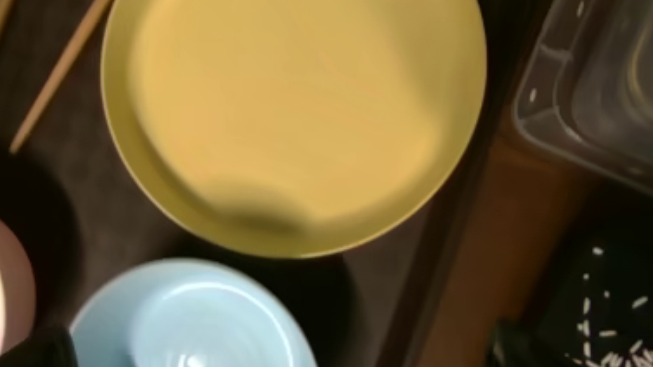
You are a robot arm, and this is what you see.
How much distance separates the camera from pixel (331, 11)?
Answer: That's 28.3cm.
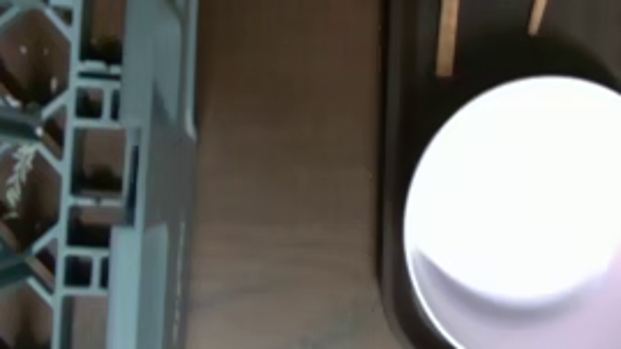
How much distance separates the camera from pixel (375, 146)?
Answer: That's 33.1cm.
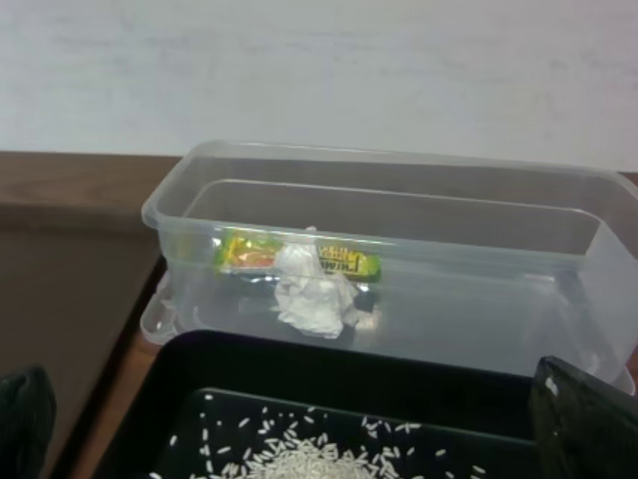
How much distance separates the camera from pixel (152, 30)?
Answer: That's 51.9cm.
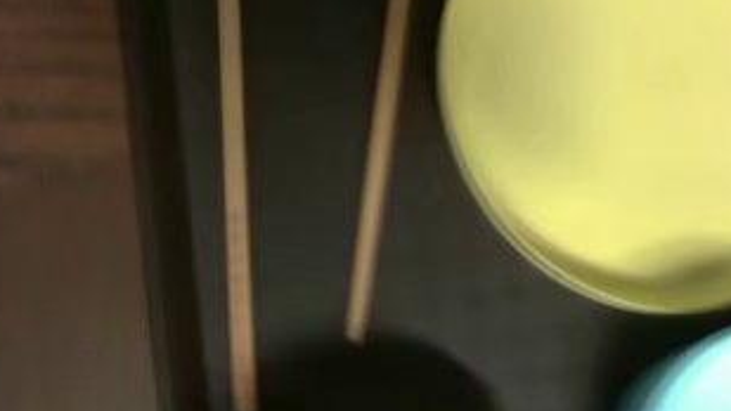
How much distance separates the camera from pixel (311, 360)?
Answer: That's 28.6cm.
